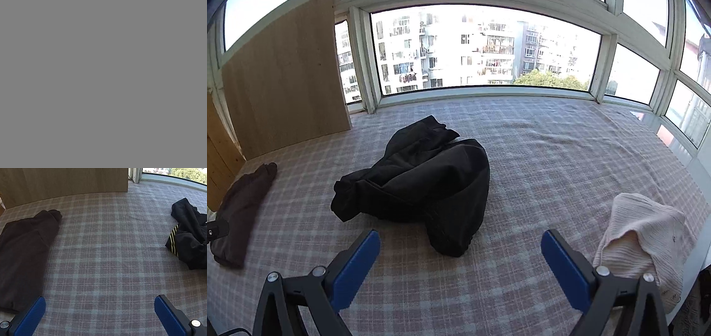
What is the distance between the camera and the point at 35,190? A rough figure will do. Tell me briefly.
The distance from the camera to the point at 35,190 is 43 centimetres.
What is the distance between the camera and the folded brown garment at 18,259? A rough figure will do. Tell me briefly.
The distance from the camera to the folded brown garment at 18,259 is 25 centimetres.
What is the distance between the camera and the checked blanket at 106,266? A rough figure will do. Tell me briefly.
The distance from the camera to the checked blanket at 106,266 is 29 centimetres.
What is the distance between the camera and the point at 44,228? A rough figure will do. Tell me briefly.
The distance from the camera to the point at 44,228 is 32 centimetres.
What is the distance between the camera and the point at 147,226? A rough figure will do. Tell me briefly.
The distance from the camera to the point at 147,226 is 35 centimetres.
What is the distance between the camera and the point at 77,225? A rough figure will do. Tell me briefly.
The distance from the camera to the point at 77,225 is 36 centimetres.
